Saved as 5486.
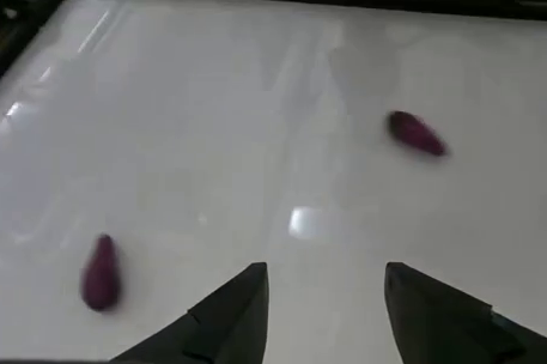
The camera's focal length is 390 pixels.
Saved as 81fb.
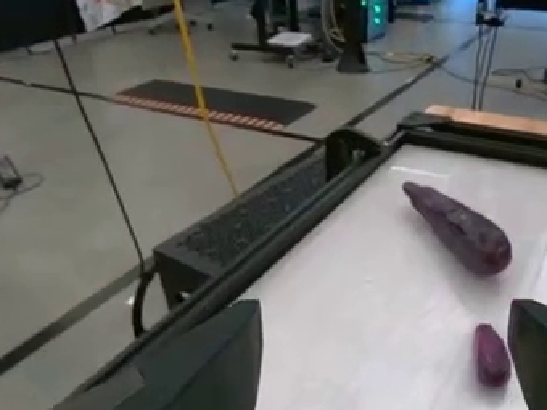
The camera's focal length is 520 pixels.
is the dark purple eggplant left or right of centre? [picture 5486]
Left

